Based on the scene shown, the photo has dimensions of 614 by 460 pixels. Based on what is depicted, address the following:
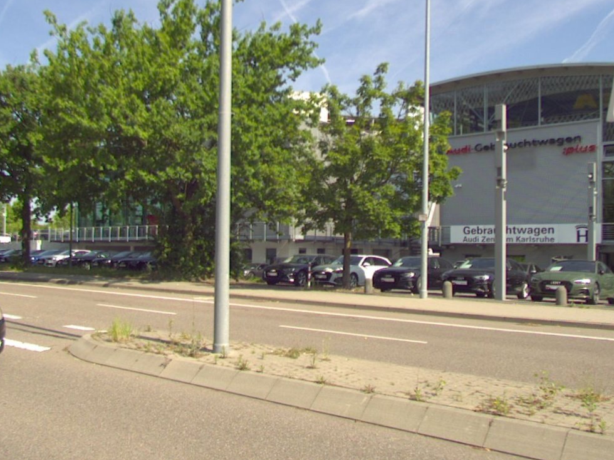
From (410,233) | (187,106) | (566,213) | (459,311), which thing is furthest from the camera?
(566,213)

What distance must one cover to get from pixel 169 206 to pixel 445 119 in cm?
1349

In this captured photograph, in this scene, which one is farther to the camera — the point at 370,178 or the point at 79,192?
the point at 79,192

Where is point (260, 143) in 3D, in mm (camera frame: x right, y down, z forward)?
(-1952, -3510, 25885)

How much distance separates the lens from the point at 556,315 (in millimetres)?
14811

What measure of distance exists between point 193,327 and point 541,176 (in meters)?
29.2

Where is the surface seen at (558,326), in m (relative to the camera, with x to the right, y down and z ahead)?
(5.39, 2.02, 13.99)

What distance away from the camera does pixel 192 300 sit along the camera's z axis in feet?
61.5

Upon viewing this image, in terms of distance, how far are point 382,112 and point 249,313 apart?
818 centimetres

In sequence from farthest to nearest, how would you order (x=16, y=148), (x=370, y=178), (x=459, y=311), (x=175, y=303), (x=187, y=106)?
(x=16, y=148), (x=187, y=106), (x=370, y=178), (x=175, y=303), (x=459, y=311)

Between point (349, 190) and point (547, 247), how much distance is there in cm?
1893

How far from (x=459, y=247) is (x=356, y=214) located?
20348 millimetres

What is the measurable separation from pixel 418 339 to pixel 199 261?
18191 mm

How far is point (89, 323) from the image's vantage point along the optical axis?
37.0ft

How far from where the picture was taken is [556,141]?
117ft

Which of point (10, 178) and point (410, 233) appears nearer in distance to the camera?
point (410, 233)

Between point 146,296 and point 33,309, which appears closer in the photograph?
point 33,309

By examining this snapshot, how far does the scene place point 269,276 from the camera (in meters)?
25.9

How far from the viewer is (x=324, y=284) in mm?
24229

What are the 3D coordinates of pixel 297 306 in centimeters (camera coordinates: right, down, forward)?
(-29, 208, 1738)

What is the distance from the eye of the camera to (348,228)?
20.2m

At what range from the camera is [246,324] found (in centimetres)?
1198

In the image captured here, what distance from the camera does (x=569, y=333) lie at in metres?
12.2
